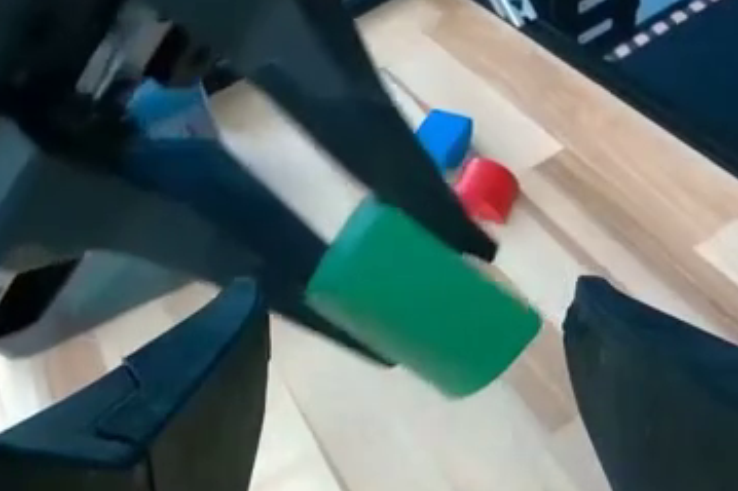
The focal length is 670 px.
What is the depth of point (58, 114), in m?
0.132
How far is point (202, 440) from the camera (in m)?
0.072
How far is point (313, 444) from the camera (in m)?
0.332
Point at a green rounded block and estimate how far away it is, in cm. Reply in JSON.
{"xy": [395, 286], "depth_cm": 10.7}
